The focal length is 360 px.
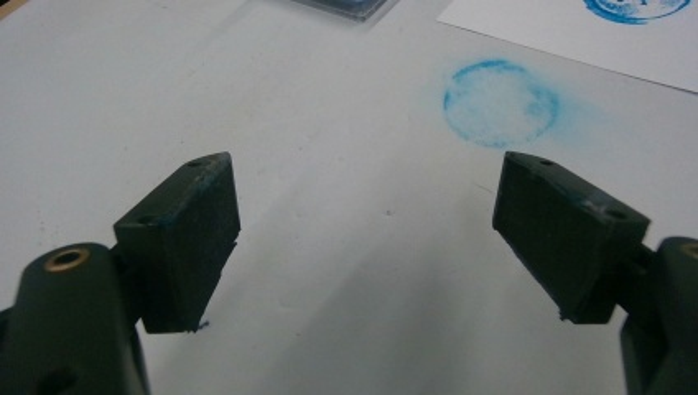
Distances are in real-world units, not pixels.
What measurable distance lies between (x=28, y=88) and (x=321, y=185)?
0.765ft

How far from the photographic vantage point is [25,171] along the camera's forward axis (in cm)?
19.4

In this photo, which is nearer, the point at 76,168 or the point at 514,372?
the point at 514,372

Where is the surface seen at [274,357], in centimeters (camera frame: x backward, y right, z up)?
(-11.8, -2.4, -5.4)

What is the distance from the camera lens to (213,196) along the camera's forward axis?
0.087 m

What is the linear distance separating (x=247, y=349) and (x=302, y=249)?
0.128ft

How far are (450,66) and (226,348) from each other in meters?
0.151

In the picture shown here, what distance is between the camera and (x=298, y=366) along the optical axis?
0.377 ft

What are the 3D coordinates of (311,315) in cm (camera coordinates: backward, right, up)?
(-12.2, -1.2, -4.1)

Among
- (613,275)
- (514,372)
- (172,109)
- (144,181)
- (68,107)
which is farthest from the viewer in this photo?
(68,107)

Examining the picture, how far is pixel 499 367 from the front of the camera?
0.103 meters

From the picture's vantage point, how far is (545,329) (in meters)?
0.106

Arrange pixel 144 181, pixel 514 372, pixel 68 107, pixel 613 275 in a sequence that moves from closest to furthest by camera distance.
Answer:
pixel 613 275, pixel 514 372, pixel 144 181, pixel 68 107

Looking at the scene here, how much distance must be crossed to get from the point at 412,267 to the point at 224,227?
0.064m

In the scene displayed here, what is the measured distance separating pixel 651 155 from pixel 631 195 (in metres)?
0.019

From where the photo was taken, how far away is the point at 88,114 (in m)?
0.209

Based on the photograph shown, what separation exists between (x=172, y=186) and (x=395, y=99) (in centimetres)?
11.1

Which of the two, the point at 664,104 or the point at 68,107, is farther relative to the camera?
the point at 68,107

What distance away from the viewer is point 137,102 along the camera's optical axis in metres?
0.204

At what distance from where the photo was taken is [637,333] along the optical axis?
0.065 metres

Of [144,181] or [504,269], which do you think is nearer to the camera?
[504,269]

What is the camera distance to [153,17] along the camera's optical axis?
9.89 inches

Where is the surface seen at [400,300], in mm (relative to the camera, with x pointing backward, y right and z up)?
(-119, 18, -35)
